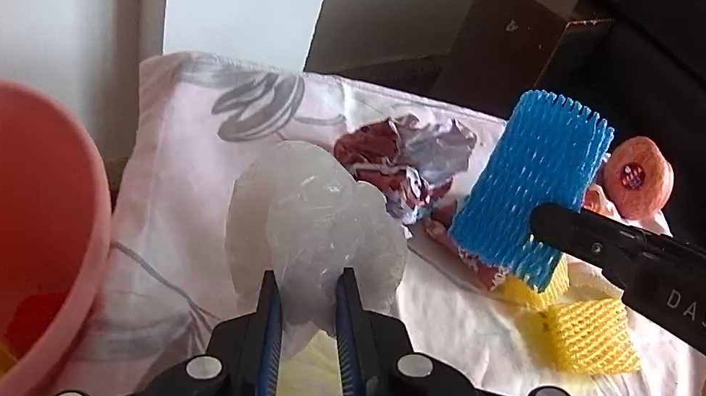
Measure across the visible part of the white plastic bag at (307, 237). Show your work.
Actual size ≈ 5.3 cm
Opposite edges: (231, 274), (385, 201)
Apparent size = √((385 - 231)² + (274 - 201)²) = 170 px
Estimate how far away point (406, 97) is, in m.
0.37
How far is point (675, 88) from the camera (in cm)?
81.2
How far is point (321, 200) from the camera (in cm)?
12.3
